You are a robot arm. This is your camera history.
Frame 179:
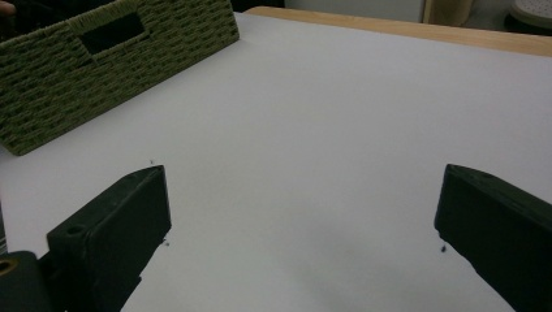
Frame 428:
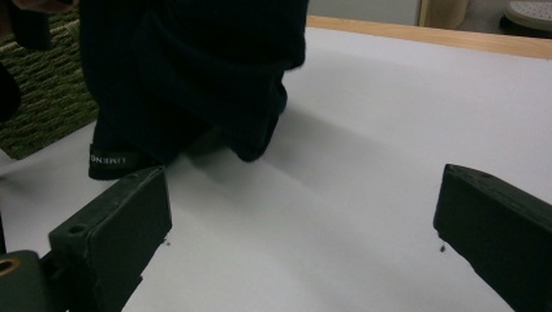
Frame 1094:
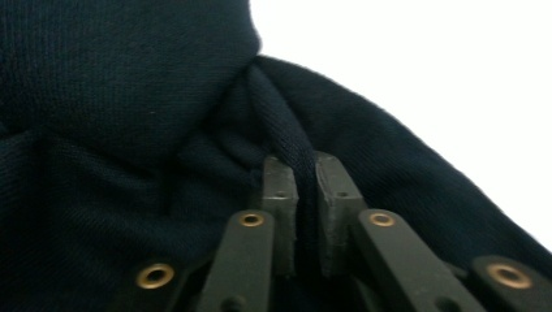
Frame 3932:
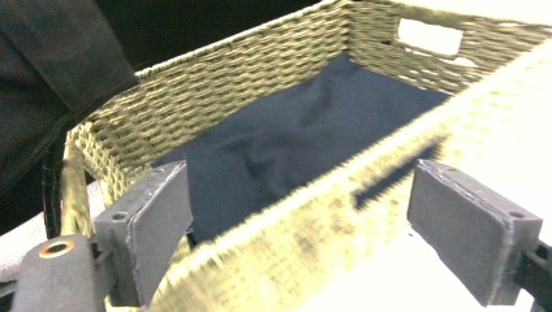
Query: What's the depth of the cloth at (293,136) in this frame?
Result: 33.0 cm.
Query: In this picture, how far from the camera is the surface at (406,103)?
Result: 33.7 cm.
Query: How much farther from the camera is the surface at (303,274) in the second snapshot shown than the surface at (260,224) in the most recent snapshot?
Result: 4.8 cm.
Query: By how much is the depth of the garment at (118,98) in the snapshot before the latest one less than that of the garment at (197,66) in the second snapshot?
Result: 10.4 cm.
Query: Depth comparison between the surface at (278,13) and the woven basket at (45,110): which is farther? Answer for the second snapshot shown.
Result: The woven basket at (45,110).
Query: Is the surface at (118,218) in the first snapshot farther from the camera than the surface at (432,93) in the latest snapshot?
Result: No.
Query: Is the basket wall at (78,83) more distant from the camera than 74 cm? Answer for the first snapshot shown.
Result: No.
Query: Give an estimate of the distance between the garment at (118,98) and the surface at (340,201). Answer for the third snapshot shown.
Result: 7.9 cm.
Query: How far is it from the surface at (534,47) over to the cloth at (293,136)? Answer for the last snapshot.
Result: 23.3 cm.
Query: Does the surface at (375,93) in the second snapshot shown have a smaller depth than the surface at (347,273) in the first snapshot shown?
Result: No.
